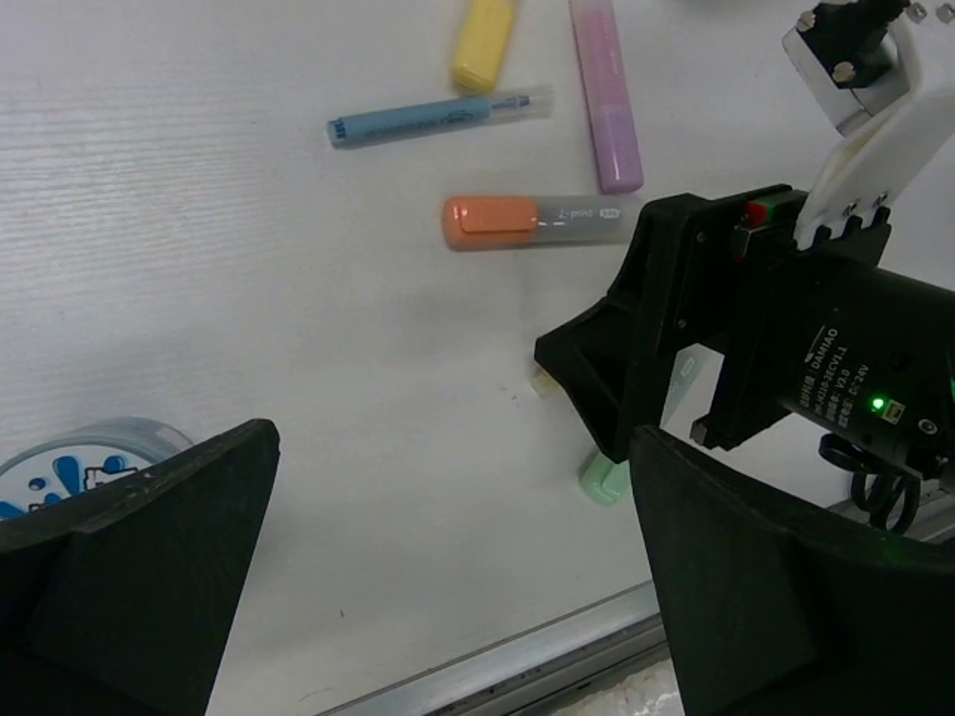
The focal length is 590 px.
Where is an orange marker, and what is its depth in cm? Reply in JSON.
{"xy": [475, 223], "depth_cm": 27.6}
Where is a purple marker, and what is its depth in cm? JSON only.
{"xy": [594, 23], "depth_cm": 31.2}
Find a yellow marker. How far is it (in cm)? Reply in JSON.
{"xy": [482, 44], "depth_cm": 27.9}
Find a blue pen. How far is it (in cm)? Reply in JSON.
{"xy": [515, 105], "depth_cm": 29.9}
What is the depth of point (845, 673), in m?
0.065
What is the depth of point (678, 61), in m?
0.344
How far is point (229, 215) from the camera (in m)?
0.250
